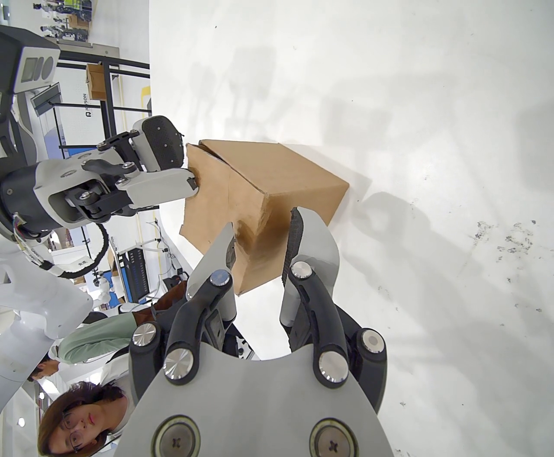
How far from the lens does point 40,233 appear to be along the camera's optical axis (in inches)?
6.60

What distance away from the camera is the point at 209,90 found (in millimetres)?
268

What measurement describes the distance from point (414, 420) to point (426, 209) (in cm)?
15.9

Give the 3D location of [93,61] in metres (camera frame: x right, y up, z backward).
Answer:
(-0.848, 0.787, -0.943)

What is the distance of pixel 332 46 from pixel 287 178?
103mm

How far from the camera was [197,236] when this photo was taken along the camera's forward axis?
15.9cm

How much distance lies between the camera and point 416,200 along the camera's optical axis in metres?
0.12

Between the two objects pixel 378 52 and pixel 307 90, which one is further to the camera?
pixel 307 90

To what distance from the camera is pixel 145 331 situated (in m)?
0.07

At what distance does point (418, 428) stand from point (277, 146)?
24.4 centimetres

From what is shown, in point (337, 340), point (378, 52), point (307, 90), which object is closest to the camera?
point (337, 340)

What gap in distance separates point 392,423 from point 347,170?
0.21m

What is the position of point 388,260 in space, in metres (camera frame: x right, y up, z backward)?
(0.082, -0.026, -0.137)

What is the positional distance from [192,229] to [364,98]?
0.15 meters

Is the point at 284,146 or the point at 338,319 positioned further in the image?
the point at 284,146

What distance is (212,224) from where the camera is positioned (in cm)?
14.0

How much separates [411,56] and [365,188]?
7.8 cm

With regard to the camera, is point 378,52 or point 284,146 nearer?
point 378,52

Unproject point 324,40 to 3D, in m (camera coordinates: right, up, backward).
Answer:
(0.041, 0.129, -0.140)

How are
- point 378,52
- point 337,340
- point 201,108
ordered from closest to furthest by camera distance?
point 337,340
point 378,52
point 201,108

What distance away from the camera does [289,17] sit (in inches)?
6.14

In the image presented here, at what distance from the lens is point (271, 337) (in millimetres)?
269

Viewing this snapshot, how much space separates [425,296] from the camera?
4.83 inches
